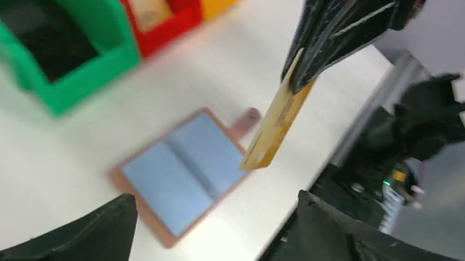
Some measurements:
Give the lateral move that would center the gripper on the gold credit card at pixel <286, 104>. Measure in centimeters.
Approximately 4.5 cm to the right.
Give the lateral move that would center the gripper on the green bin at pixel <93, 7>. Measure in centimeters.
Approximately 13.6 cm to the left.
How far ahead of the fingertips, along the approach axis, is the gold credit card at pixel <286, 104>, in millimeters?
Close to 76 mm.
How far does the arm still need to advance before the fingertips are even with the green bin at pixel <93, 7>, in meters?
About 0.264 m along the axis.
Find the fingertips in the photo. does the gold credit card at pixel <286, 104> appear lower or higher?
In the photo, the gold credit card at pixel <286, 104> appears higher than the fingertips.
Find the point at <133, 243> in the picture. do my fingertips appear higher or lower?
In the picture, the fingertips appear higher than the point at <133, 243>.
